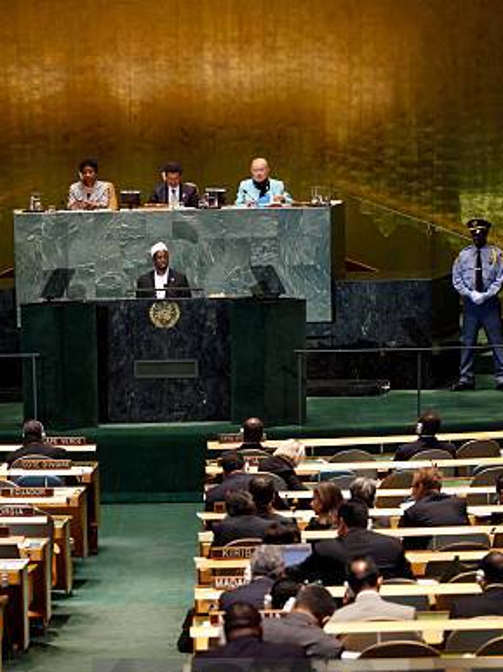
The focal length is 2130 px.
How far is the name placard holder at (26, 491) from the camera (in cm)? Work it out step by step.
Edges: (0, 489), (53, 495)
Physical size ≈ 38.9 cm
Size in the image = sqrt((53 - 0)^2 + (495 - 489)^2) = 53 px
Depth = focal length * physical size / size in the image = 2130 * 38.9 / 53 = 1563.3 cm
